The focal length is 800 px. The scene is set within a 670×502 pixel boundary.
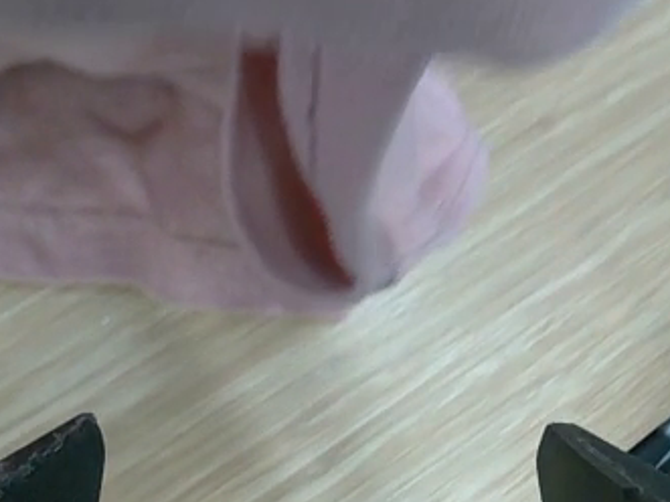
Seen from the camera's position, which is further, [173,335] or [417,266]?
[417,266]

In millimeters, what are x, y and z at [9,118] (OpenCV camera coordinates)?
(-112, -45, 280)

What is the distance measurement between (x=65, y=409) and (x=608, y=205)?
0.726 feet

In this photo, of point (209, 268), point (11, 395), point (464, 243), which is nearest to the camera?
point (11, 395)

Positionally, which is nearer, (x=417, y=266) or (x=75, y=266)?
(x=75, y=266)

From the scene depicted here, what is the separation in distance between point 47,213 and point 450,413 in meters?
0.159

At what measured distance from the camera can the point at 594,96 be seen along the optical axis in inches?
13.13

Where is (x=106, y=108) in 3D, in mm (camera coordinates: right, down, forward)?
(-80, -49, 285)

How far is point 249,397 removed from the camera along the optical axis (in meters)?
0.276

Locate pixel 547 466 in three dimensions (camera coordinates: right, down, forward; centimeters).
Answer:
(4.0, 4.0, 14.5)

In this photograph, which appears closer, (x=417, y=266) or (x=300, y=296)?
(x=300, y=296)

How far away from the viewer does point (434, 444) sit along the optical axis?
0.285m

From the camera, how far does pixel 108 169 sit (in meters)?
0.284

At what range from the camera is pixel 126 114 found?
28.6 centimetres

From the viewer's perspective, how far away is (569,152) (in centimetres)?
32.5

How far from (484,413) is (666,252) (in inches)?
4.13

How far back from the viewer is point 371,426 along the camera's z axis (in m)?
0.282

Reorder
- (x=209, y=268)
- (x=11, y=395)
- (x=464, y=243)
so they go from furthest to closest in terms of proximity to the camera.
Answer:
1. (x=464, y=243)
2. (x=209, y=268)
3. (x=11, y=395)

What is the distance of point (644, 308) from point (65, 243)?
22.2 cm

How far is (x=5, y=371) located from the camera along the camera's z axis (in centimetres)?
26.2

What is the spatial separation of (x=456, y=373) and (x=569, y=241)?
0.072 meters

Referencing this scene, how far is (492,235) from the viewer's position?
31.0cm

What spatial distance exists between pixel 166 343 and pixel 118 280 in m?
0.027
